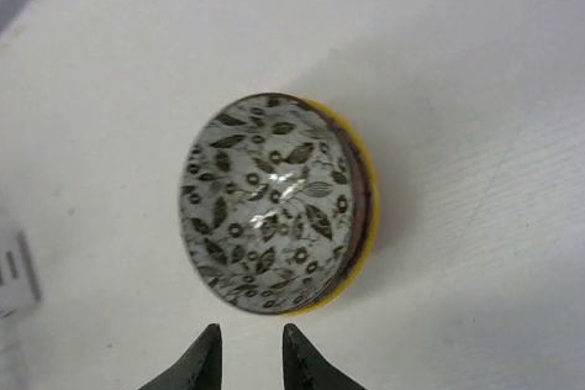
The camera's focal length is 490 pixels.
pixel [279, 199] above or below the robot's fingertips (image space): above
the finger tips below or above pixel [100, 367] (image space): above
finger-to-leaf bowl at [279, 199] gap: 165 millimeters
